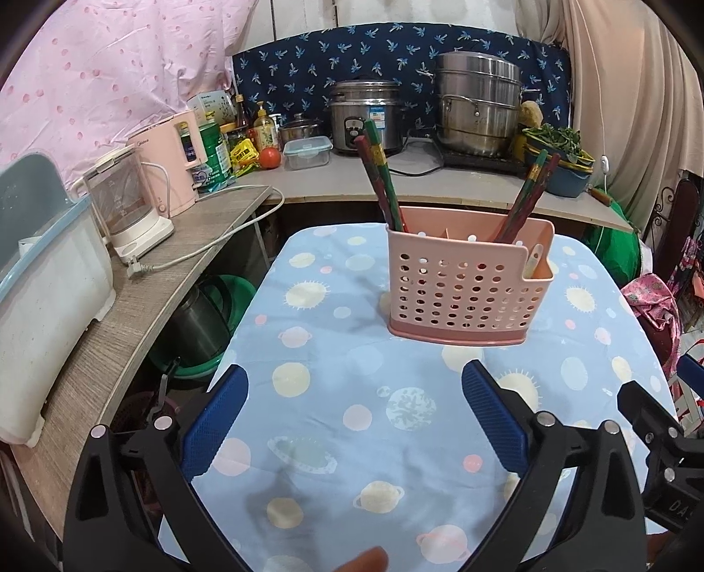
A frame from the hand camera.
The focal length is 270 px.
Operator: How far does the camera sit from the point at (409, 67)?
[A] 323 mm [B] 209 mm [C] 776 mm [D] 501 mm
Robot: C
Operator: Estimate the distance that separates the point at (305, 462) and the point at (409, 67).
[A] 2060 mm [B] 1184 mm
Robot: B
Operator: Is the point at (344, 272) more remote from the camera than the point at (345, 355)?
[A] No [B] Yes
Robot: B
